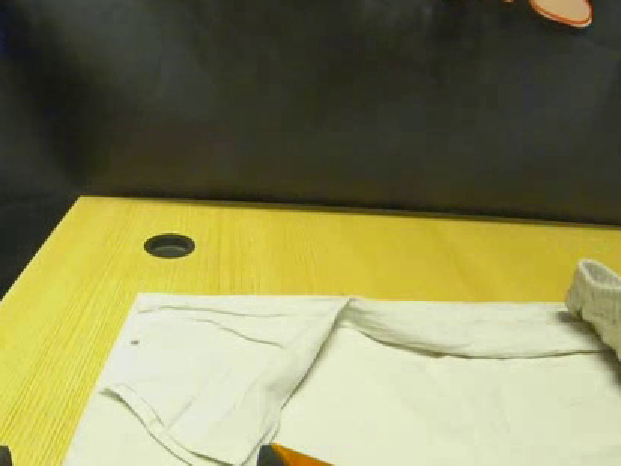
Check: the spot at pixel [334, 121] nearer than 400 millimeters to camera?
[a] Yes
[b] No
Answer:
b
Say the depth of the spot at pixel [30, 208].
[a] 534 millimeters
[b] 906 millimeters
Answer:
a
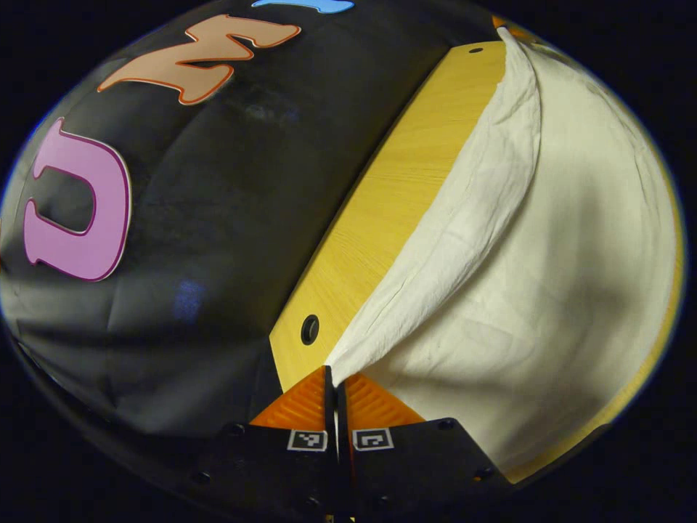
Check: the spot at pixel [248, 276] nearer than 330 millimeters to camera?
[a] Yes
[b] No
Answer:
b
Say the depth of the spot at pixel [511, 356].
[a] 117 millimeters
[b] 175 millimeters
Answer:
a
